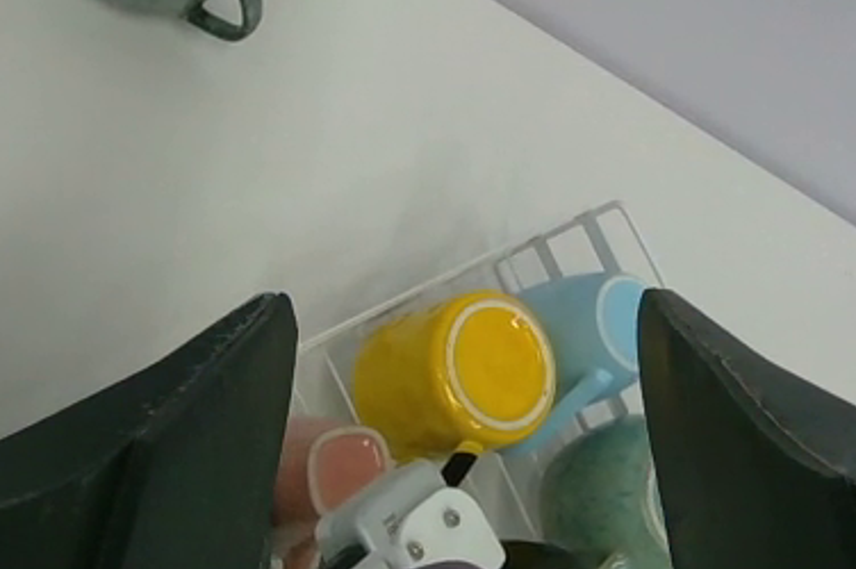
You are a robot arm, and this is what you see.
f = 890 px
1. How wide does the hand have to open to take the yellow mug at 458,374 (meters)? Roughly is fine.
0.08 m.
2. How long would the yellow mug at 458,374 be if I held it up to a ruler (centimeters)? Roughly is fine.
11 cm.
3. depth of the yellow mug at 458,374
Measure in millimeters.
452 mm.
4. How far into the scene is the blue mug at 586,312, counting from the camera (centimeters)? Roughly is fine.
50 cm.
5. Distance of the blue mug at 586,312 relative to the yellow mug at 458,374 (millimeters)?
90 mm.
